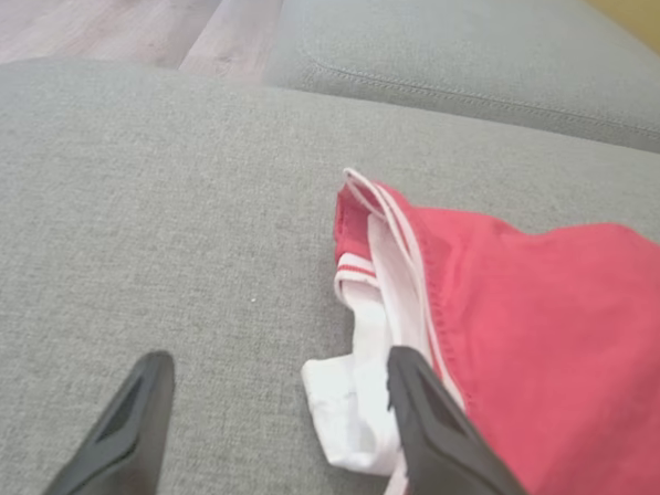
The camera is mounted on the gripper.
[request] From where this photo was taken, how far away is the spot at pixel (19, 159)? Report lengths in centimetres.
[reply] I'd say 26.8 centimetres.
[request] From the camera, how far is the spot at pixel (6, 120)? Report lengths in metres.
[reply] Somewhere near 0.305 metres.
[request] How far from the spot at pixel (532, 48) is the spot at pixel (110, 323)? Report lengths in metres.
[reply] Around 0.626 metres.
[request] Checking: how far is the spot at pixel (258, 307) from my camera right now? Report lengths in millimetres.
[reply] Somewhere near 207 millimetres.
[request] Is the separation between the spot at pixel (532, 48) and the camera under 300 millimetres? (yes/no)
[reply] no
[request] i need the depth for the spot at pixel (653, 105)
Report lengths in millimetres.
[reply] Estimated at 642 millimetres.
